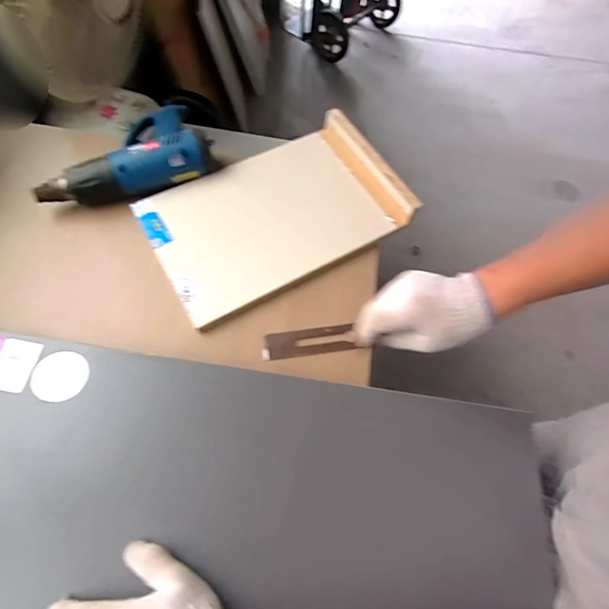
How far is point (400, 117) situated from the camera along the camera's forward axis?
199.2cm

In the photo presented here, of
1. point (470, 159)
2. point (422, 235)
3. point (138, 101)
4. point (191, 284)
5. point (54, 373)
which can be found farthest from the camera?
point (422, 235)

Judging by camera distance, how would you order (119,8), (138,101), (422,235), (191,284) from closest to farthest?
1. (191,284)
2. (119,8)
3. (138,101)
4. (422,235)

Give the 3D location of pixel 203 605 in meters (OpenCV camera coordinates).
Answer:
(-0.096, 0.284, 0.367)

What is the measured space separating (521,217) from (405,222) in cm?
149.4

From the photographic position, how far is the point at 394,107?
1.989 metres

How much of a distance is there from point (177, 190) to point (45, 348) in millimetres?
306

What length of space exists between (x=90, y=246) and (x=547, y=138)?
2.037 m

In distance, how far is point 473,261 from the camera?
1969mm

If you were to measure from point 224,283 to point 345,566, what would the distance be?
1.287 feet

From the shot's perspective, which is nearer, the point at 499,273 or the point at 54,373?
the point at 499,273

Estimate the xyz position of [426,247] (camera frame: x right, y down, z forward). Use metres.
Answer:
(0.603, -0.283, 1.969)

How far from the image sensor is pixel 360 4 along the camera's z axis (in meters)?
1.971

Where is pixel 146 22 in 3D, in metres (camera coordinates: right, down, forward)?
(-0.481, -0.856, 1.181)

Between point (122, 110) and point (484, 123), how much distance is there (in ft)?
5.093

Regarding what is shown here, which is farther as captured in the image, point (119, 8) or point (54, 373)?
point (119, 8)

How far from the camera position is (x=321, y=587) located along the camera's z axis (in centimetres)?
43.9

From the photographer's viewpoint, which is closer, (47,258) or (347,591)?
(347,591)

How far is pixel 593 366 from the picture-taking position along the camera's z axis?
1.426 meters

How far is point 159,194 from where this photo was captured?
0.626 m

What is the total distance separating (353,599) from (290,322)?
1.105 feet

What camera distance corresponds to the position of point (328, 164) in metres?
0.688

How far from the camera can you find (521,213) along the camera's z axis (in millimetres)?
1832
